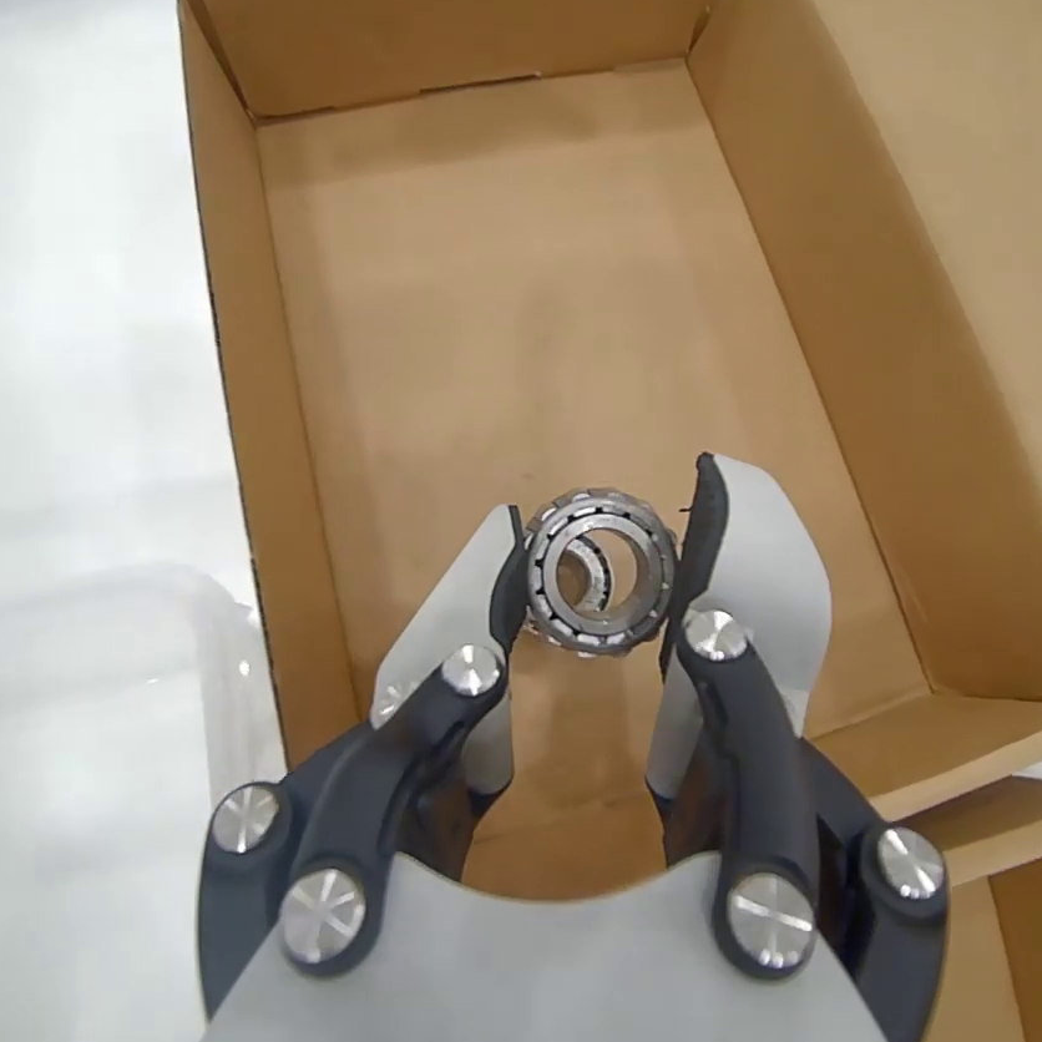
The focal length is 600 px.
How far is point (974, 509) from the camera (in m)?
0.182
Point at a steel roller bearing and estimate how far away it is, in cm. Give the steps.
Pixel: (601, 626)
Endpoints: (601, 489), (601, 654)
Apparent span = 654 - 489 = 165 px
Real span ~ 3.3 cm
Depth = focal length * real span / apparent span = 600 * 3.3 / 165 = 12.0 cm
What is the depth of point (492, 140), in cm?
25.1
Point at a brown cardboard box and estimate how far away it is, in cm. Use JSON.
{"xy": [995, 215], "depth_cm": 17.9}
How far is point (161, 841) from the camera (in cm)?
18.4
